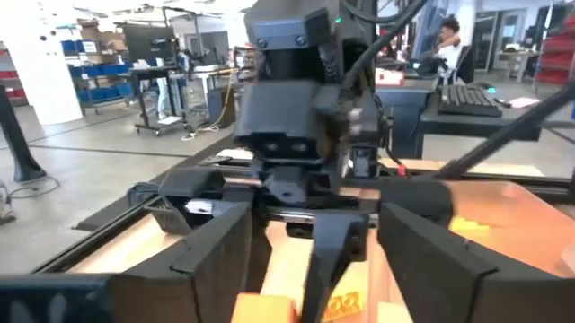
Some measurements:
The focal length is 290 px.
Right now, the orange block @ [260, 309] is 2.1 in from the gripper tips.
